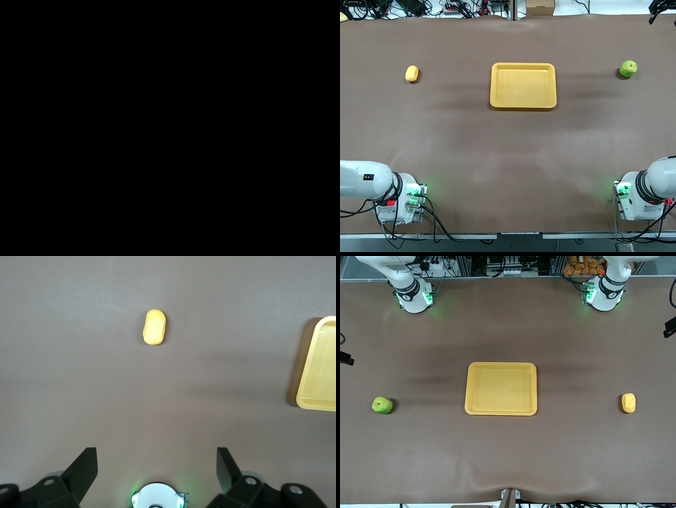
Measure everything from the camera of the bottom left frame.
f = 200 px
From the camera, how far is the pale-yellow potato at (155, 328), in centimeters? 53.3 cm
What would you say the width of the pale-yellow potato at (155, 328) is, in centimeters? 5.7 cm
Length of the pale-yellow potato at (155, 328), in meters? 0.094 m
